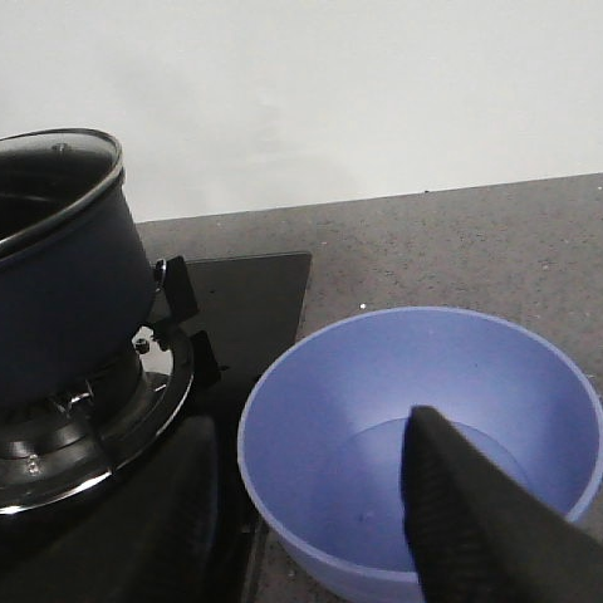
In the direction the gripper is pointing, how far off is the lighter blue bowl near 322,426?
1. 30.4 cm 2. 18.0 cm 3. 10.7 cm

2

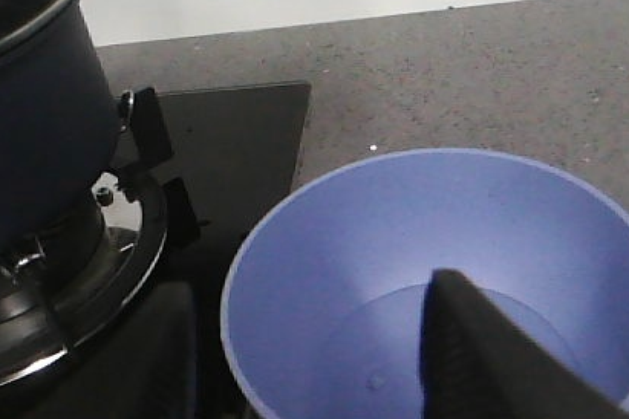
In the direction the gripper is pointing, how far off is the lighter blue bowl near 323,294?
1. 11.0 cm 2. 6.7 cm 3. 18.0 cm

3

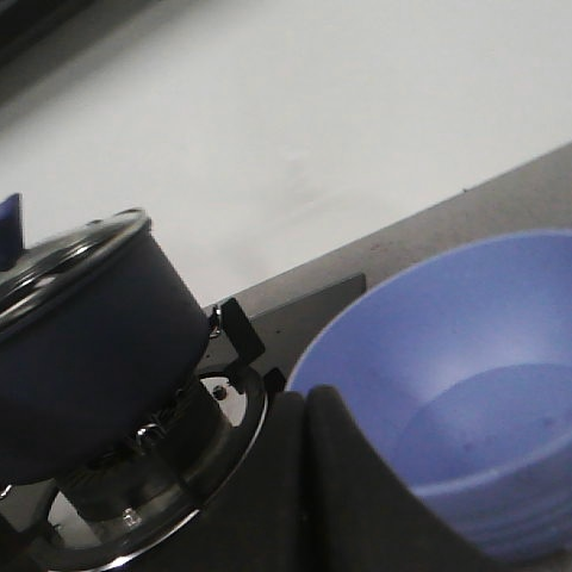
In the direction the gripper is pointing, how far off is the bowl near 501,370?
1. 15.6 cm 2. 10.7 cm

1

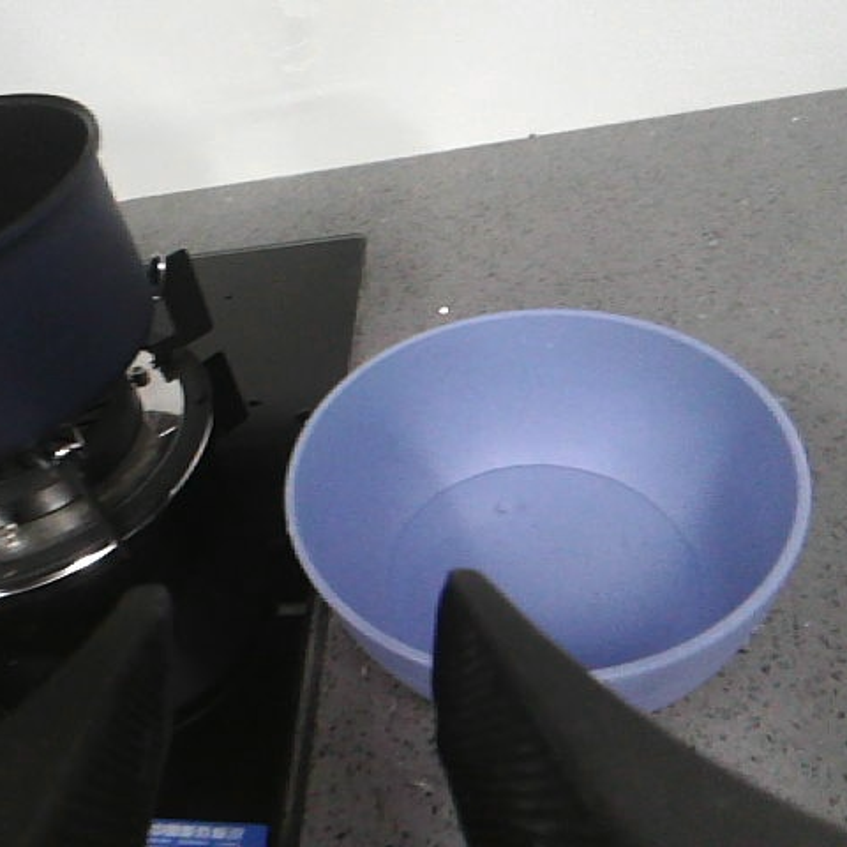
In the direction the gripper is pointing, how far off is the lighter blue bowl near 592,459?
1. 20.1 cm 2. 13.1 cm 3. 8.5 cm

1

